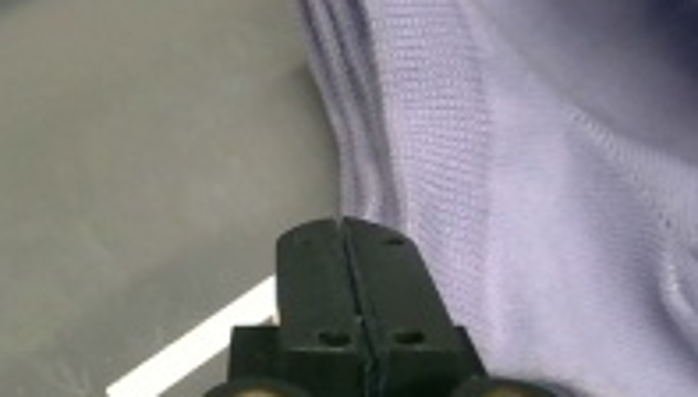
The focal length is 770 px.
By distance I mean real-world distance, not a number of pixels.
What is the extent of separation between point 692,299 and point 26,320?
3.76 inches

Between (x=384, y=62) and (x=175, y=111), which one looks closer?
(x=384, y=62)

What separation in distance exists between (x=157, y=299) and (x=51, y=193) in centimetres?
2.6

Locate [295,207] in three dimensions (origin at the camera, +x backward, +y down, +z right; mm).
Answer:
(-131, 2, -9)

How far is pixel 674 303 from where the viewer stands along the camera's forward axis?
0.111m

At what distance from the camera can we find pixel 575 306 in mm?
110

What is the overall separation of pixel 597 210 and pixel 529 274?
0.014m

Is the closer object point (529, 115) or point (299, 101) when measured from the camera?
point (529, 115)

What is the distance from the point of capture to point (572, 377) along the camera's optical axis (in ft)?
0.358

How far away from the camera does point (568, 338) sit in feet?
0.361

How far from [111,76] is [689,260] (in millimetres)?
98

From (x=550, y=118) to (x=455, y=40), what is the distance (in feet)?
0.061

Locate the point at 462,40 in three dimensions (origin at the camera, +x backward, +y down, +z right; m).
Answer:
(-0.119, -0.023, 0.016)

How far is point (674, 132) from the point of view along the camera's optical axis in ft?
0.472

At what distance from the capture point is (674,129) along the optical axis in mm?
144

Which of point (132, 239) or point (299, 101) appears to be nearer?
point (132, 239)

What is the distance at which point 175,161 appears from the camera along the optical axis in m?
0.130

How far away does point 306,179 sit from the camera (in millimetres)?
135

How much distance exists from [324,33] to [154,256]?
46mm

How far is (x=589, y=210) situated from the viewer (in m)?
0.114

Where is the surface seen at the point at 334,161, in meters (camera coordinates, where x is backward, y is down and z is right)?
(-0.138, -0.006, -0.003)
